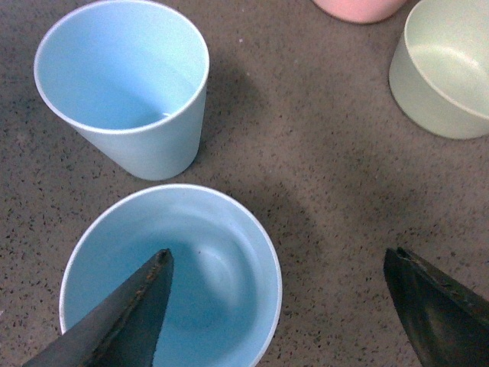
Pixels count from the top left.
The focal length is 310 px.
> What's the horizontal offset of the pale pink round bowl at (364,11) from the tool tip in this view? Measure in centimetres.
Should be 9.4 centimetres to the right.
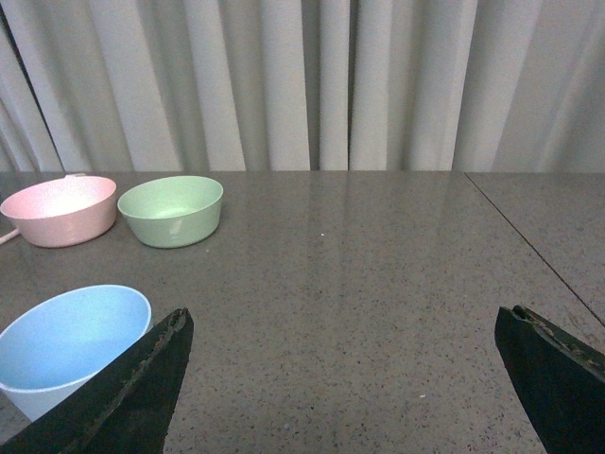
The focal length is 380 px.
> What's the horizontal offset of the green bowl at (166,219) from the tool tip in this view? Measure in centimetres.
Should be 15.2 centimetres to the left.
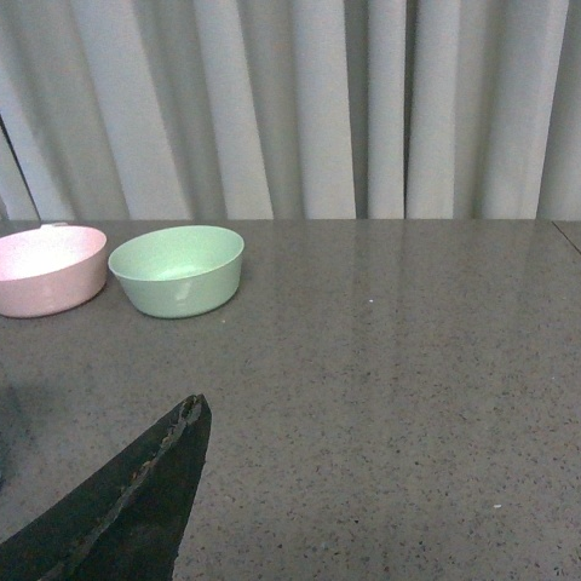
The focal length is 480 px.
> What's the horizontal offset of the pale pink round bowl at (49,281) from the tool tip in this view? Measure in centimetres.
Should be 26.9 centimetres to the left.
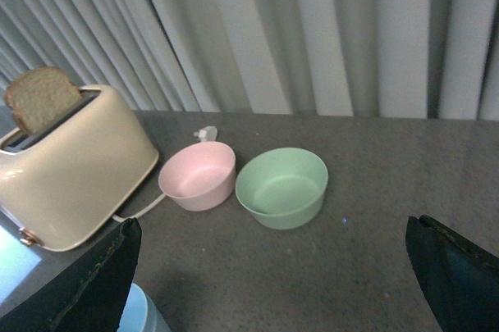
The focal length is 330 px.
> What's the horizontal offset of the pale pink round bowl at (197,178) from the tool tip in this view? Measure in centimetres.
Should be 7.3 centimetres to the left.
